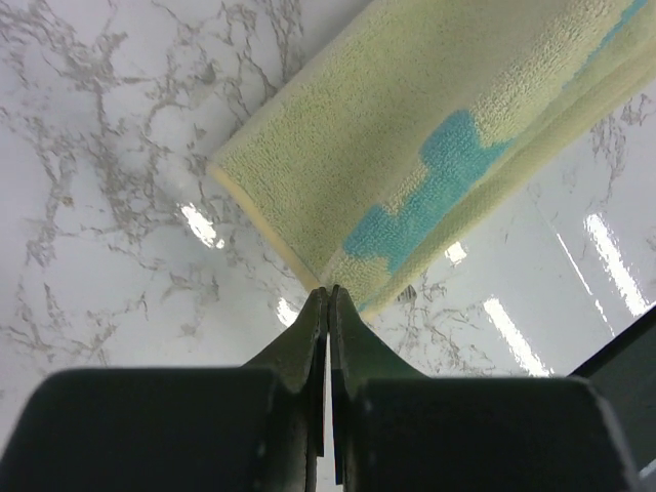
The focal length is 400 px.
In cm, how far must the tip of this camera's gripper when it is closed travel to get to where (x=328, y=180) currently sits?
6.5

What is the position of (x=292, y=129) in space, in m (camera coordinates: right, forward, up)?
(-0.019, 0.186, 0.055)

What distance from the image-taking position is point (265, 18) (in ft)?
0.635

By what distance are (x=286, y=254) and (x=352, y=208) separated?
3.8 centimetres

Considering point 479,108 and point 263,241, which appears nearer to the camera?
point 479,108

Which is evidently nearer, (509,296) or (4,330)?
(4,330)

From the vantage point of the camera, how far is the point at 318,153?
7.46 inches

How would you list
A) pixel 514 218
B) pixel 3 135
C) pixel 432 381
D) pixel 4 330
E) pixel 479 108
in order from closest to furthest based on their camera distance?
pixel 432 381 < pixel 479 108 < pixel 3 135 < pixel 4 330 < pixel 514 218

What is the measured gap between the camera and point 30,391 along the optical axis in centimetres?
21.7

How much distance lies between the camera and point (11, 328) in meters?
0.207

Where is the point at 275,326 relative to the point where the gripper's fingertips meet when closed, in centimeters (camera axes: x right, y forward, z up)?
(-3.3, 8.7, -2.8)

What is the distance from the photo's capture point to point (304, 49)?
20.0 cm

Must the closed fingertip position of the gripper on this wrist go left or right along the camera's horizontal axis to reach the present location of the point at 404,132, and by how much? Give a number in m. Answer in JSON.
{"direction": "right", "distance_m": 0.036}

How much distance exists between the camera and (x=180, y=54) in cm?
19.0

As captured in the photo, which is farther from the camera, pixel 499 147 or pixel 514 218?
pixel 514 218

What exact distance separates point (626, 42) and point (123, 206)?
28.2 cm

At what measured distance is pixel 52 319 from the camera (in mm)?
210

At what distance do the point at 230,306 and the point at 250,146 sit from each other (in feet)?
0.309

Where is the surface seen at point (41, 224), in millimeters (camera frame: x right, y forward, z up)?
(-145, 197, 11)

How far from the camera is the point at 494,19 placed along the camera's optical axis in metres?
0.194

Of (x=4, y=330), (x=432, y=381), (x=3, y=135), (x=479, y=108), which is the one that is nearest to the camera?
(x=432, y=381)

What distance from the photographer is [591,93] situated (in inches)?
8.98

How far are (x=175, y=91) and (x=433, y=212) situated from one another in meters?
0.138

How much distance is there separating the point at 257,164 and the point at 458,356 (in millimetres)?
183

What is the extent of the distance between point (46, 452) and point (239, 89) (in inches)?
7.65

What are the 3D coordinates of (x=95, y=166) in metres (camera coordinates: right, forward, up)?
(-0.117, 0.195, 0.040)

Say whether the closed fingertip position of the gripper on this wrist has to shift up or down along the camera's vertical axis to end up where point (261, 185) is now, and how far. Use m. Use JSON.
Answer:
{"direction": "up", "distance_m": 0.047}
